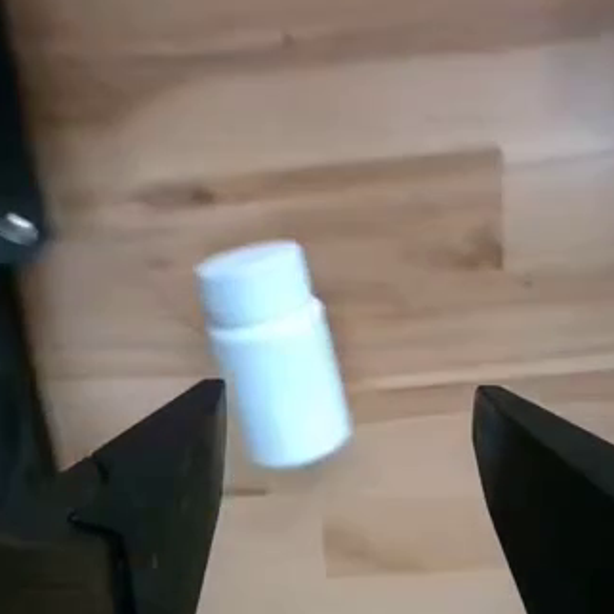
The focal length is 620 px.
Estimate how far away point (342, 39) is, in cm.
20.7
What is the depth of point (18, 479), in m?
0.225
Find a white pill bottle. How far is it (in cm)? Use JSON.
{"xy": [267, 328], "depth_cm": 20.1}
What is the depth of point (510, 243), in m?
0.227
